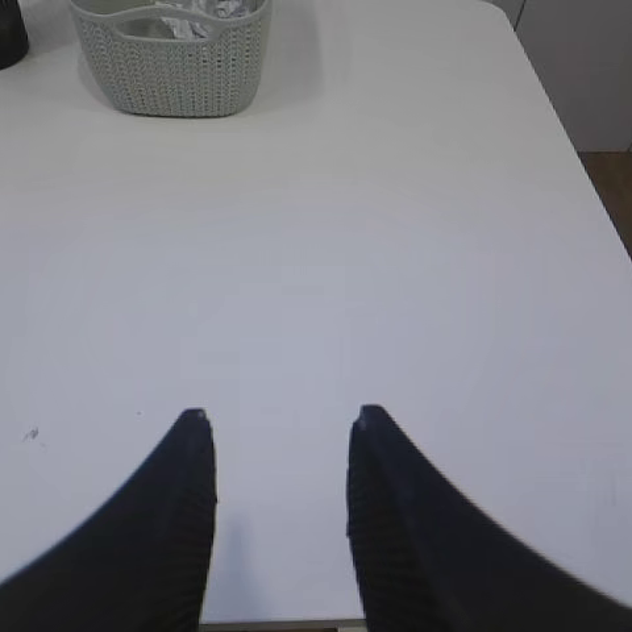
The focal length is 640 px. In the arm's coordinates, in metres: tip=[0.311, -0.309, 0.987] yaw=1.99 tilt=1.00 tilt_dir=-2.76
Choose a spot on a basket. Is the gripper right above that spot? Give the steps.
Basket: pixel (174, 59)
Spot straight below the gripper: (248, 600)
Gap right in the image ≈ -0.058 m
Gap up in the image ≈ 0.364 m
Image right, in the arm's axes = (cos(yaw), sin(yaw)) = (cos(1.99), sin(1.99)) = (-0.407, 0.913)
Image up, in the arm's axes = (-sin(yaw), cos(yaw)) = (-0.913, -0.407)
Move = gap right × image right + gap up × image up = -0.058 × (-0.407, 0.913) + 0.364 × (-0.913, -0.407) = (-0.309, -0.201) m
Goal = tip + move = (0.311, -0.309) + (-0.309, -0.201) = (0.002, -0.510) m
Length of the move = √((-0.309)² + (-0.201)²) = 0.369 m
Lined up (within 0.02 m)? 0.369 ≥ 0.02, so no
